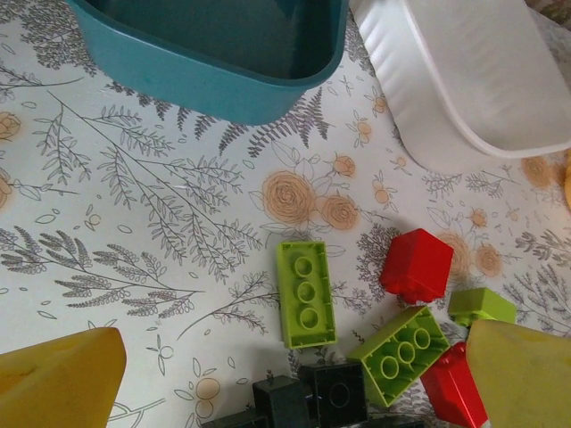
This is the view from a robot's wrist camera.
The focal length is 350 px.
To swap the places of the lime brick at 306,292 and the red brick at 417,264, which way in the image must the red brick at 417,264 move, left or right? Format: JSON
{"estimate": "left"}
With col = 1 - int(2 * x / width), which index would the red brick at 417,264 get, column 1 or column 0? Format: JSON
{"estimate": "column 0"}
